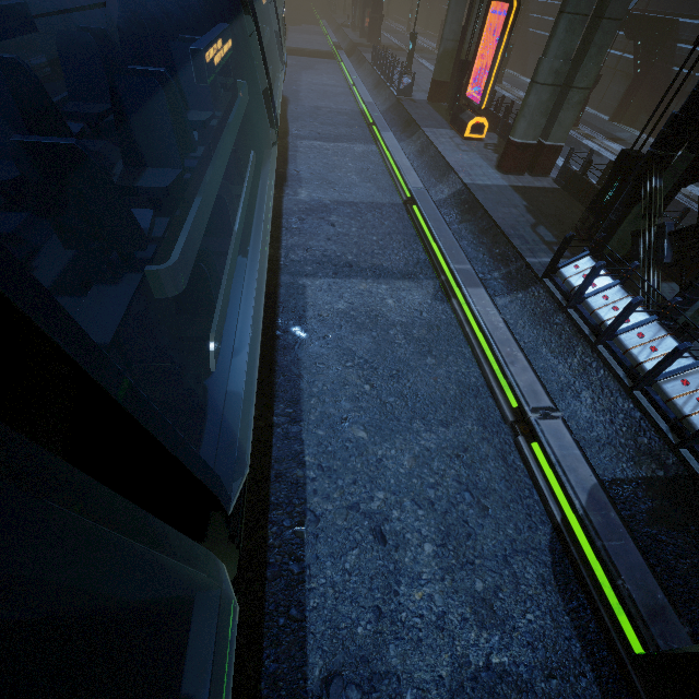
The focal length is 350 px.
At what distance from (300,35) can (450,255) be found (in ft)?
173

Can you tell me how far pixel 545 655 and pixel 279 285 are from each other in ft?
29.5

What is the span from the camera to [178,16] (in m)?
6.18

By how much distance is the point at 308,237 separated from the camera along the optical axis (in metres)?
11.6

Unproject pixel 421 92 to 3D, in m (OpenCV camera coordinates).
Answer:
(4.81, -17.28, 23.48)

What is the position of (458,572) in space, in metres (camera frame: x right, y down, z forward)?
(1.66, 3.41, 5.33)

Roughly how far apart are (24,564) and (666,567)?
7.83 metres

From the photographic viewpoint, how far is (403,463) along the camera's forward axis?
254 inches

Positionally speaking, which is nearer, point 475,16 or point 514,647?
point 514,647

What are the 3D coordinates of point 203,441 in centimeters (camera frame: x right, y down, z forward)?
(-158, 100, 380)

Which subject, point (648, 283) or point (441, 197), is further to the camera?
point (441, 197)

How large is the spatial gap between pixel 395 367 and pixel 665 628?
221 inches

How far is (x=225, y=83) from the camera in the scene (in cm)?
577

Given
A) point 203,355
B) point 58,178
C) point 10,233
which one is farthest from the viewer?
point 203,355

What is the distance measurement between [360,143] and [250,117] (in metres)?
12.9

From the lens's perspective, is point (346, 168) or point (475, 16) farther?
point (475, 16)

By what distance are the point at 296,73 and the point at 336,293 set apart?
29.1 m

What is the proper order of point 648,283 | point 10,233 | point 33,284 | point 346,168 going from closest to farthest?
point 33,284, point 10,233, point 648,283, point 346,168

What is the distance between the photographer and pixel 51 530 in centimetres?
126

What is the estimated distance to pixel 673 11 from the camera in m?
19.4

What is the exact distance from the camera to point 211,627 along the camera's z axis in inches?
86.0

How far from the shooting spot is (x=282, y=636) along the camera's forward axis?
464cm

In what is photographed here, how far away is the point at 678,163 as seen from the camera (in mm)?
7609
